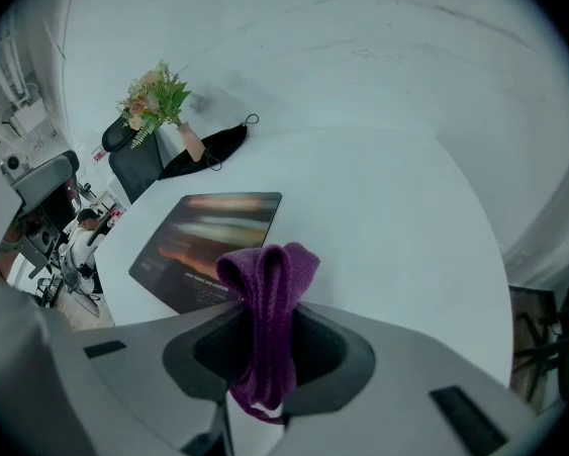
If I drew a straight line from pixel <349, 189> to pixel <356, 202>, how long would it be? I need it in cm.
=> 2.8 cm
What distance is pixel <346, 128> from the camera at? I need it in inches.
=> 13.7 in
